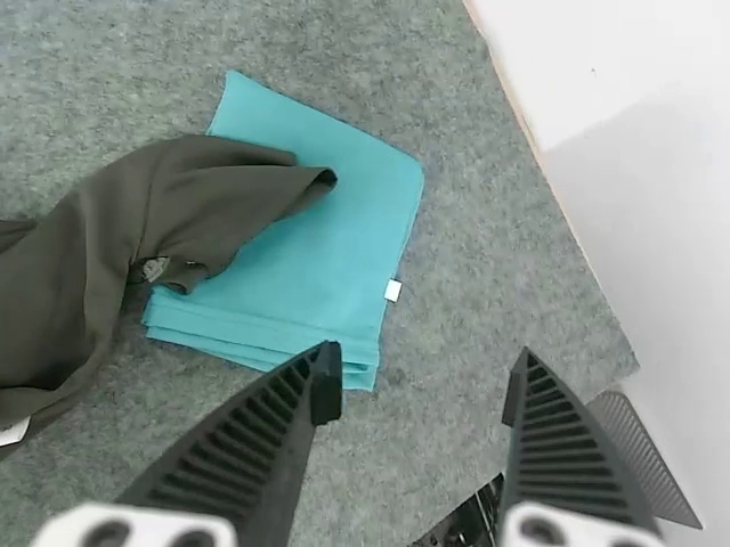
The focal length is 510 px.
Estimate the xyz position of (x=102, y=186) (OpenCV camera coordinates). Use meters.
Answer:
(-0.149, -0.048, 0.281)

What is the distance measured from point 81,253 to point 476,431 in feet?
0.920

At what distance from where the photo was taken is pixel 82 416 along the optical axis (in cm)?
28.3

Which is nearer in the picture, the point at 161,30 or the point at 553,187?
the point at 161,30

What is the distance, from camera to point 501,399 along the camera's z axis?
1.268 ft

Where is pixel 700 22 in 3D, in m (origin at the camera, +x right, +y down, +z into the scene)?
(0.194, -0.151, 0.307)

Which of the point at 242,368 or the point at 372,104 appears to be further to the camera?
the point at 372,104

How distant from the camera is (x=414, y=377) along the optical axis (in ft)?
1.188

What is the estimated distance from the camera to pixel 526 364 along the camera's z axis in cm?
11.9

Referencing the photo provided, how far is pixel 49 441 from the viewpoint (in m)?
0.275

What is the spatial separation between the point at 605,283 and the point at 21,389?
0.412 meters

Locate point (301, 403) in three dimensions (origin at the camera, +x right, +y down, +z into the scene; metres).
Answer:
(-0.016, 0.028, 0.111)

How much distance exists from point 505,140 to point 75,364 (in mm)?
338

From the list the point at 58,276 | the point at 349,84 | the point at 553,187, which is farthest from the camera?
the point at 553,187

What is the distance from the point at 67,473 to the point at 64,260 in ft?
0.376

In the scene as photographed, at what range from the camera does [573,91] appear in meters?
0.393

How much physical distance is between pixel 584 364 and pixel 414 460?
0.546ft

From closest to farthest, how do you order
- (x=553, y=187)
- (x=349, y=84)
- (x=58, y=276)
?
1. (x=58, y=276)
2. (x=349, y=84)
3. (x=553, y=187)

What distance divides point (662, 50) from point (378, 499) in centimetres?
34.6

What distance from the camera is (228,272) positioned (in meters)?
0.303

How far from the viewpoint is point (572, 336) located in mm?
418

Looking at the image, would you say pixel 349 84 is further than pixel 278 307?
Yes

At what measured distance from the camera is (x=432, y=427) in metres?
0.363
